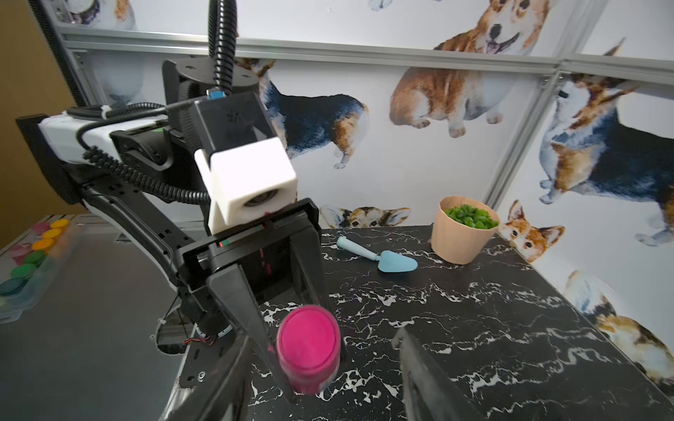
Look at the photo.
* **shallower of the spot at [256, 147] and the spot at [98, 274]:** The spot at [256, 147].
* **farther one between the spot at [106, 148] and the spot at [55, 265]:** The spot at [55, 265].
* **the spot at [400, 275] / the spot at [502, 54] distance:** 0.527 m.
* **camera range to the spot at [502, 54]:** 0.537 m.
